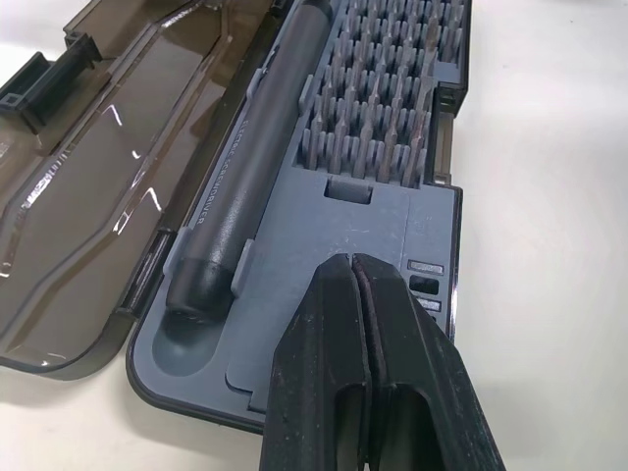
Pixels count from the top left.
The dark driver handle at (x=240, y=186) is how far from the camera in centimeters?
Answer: Approximately 11.3 centimetres
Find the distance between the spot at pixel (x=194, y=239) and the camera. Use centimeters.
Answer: Approximately 10.4 centimetres
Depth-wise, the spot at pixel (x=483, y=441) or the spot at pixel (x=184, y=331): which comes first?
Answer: The spot at pixel (x=483, y=441)
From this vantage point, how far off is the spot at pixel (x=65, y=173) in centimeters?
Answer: Approximately 14.3 centimetres
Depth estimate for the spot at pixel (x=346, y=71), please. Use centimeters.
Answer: Approximately 14.8 centimetres
